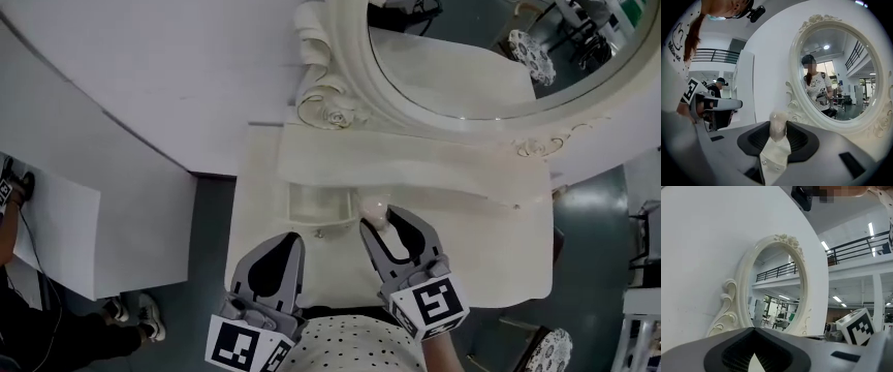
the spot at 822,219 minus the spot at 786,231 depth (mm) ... 3300
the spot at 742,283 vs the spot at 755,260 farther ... spot at 755,260
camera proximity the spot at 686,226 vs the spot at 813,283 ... spot at 686,226
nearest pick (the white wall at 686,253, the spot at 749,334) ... spot at 749,334
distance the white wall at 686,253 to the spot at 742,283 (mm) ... 274
